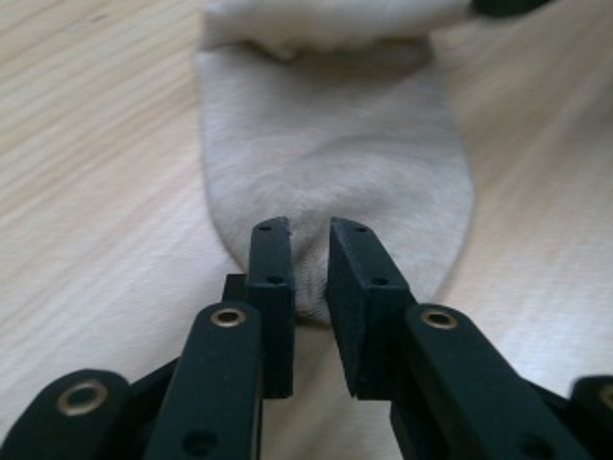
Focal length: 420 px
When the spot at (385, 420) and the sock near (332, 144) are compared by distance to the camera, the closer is the spot at (385, 420).
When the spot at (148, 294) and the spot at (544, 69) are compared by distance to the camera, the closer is the spot at (148, 294).
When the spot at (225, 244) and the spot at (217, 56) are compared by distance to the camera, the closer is the spot at (225, 244).
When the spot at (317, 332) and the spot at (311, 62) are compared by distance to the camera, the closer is the spot at (317, 332).
